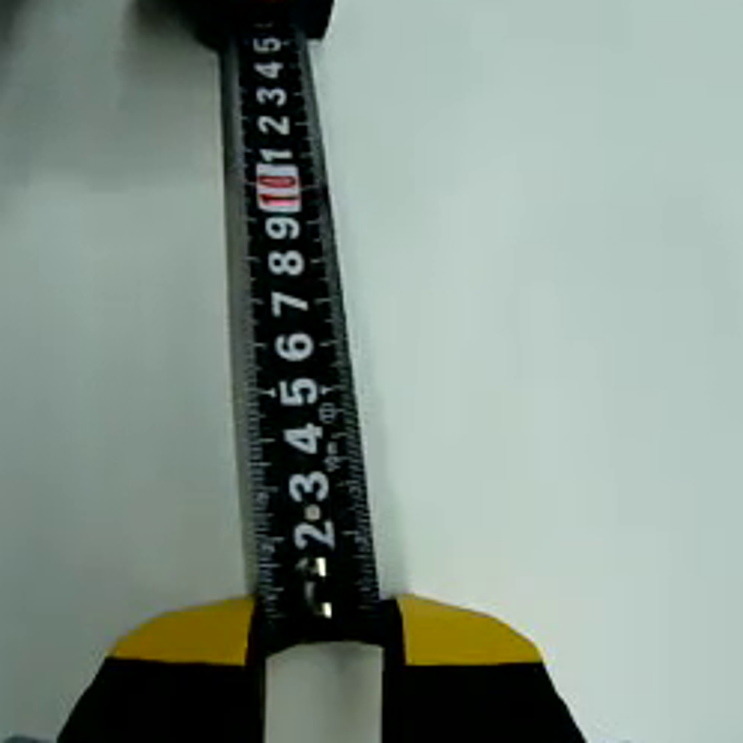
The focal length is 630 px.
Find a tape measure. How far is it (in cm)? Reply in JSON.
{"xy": [314, 577], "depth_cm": 10.6}
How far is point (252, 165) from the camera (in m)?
0.141
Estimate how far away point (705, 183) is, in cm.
15.9
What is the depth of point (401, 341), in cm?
14.7
